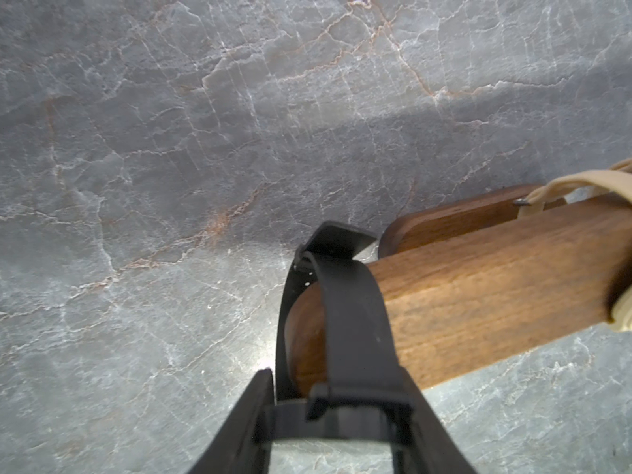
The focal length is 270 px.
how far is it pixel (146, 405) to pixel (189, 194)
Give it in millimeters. ~125 mm
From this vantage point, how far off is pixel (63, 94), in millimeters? ~142 mm
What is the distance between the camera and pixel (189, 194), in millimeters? ~155 mm
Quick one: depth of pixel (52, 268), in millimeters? ~151 mm
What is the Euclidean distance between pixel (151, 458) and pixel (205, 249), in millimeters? ~131 mm
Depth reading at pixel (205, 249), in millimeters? ~160 mm
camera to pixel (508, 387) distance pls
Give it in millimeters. ~202 mm
